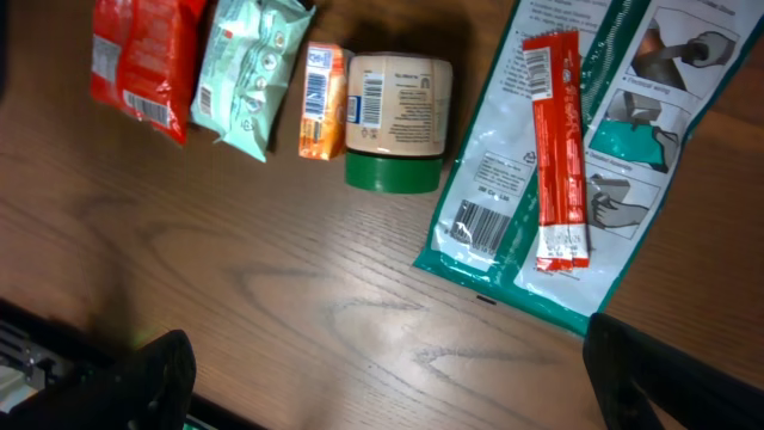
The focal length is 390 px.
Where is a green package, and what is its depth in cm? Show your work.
Location: (258, 25)
Endpoints: (204, 55), (287, 83)
Size in the image = sqrt((287 - 204)^2 + (83 - 55)^2) = 88 px
Real size ≈ 6.7 cm
Distance from the camera = focal length * real size / size in the image = 390 * 6.7 / 88 = 29.7 cm
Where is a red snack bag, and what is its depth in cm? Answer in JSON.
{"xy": [145, 29], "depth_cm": 30.4}
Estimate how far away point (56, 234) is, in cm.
43.4
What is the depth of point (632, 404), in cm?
8.1
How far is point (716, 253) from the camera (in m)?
0.253
